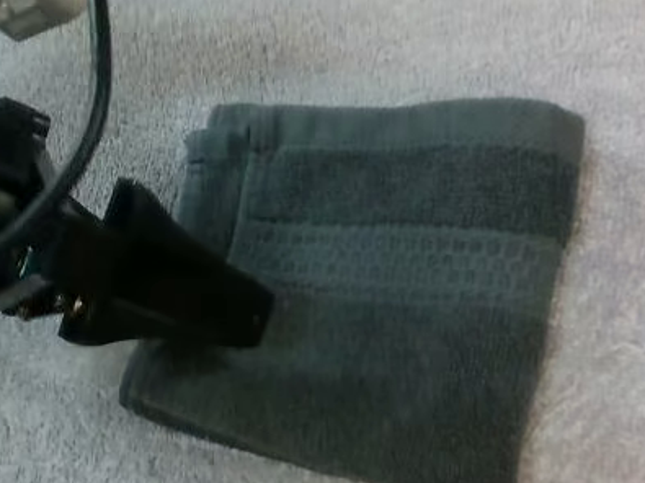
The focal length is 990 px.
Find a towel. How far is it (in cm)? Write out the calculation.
Location: (405, 232)
Opposite edges: (313, 468), (387, 110)
Span in the image = sqrt((387 - 313)^2 + (468 - 110)^2) = 366 px
True span: about 14.8 cm
Distance from the camera = focal length * true span / span in the image = 990 * 14.8 / 366 = 40.0 cm
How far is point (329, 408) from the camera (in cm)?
38.6
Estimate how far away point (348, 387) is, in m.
0.385
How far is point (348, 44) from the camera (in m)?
0.418
